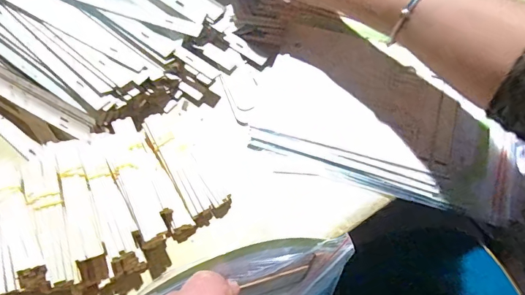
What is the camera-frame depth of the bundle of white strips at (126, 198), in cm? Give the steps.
Opposite edges: (121, 122), (179, 242)
Real size parallel to the image plane ≈ 12.0 cm
Size in the image = √((179 - 121)² + (242 - 122)²) = 133 px
Focal length ≈ 420 px
Distance from the camera = focal length · real size / size in the image = 420 · 12.0 / 133 = 37.9 cm
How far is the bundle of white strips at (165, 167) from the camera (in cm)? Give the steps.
Opposite edges: (140, 130), (230, 206)
Real size parallel to the image plane ≈ 11.1 cm
Size in the image = √((230 - 140)² + (206 - 130)²) = 118 px
Distance from the camera = focal length · real size / size in the image = 420 · 11.1 / 118 = 39.5 cm
